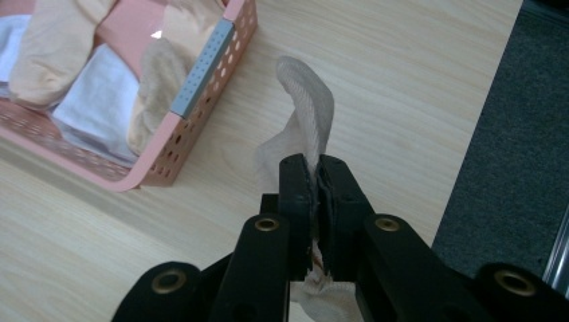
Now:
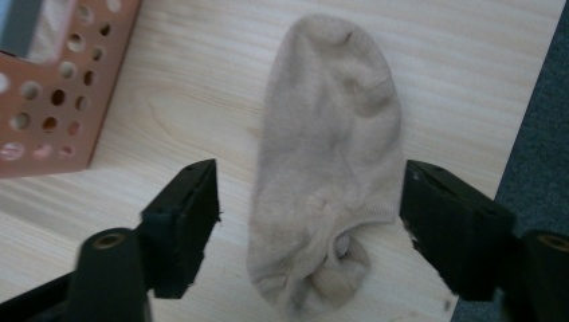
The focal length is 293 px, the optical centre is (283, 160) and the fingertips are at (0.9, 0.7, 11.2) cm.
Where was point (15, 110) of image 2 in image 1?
[164, 145]
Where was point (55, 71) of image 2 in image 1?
[184, 124]
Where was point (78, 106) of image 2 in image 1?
[182, 145]
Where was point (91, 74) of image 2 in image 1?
[194, 126]
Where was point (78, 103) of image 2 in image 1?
[183, 143]
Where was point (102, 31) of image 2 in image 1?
[206, 101]
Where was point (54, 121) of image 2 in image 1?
[171, 153]
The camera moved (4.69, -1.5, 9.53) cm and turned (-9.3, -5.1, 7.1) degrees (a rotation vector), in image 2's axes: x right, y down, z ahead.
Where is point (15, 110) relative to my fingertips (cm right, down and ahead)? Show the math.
Same point in image 1: (164, 145)
Lens distortion: small
Without the rotation = (164, 145) rotated by (9.3, 5.1, -7.1) degrees = (188, 111)
Parallax in x = 188 − 15 = 173 px
Pixels from centre = 188 − 283 = -95 px
Depth = (focal length × move right − pixels from centre × move ahead) ÷ parallax = (293 × 4.69 − (-95) × 9.53) ÷ 173 = (1374.17 − (-905.35)) ÷ 173 = 2279.52 ÷ 173 = 13.2 cm
Right of the camera = (x − centre x) × depth ÷ focal length = (15 − 283) × 13.2 ÷ 293 = -12.1 cm
Down from the camera = (y − centre y) × depth ÷ focal length = (110 − 160) × 13.2 ÷ 293 = -2.3 cm
From the fingertips = (right, down, depth) − fingertips = (-12.1, -2.3, 13.2) − (0.9, 0.7, 11.2) = (-13.0, -3.0, 2.0) cm
Would closing now pinch that exact spot? no
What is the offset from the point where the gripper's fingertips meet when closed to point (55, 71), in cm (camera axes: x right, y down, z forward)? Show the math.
Same point in image 1: (184, 124)
Lens distortion: small
Without the rotation = (184, 124) rotated by (9.3, 5.1, -7.1) degrees = (203, 87)
Parallax in x = 203 − 55 = 148 px
Pixels from centre = 203 − 283 = -80 px
Depth = (focal length × move right − pixels from centre × move ahead) ÷ parallax = (293 × 4.69 − (-80) × 9.53) ÷ 148 = (1374.17 − (-762.4)) ÷ 148 = 2136.57 ÷ 148 = 14.4 cm
Right of the camera ≈ -11.4 cm
Down from the camera ≈ -4.4 cm
From the fingertips = (right, down, depth) − fingertips = (-11.4, -4.4, 14.4) − (0.9, 0.7, 11.2) = (-12.3, -5.1, 3.2) cm
Would closing now pinch that exact spot? no
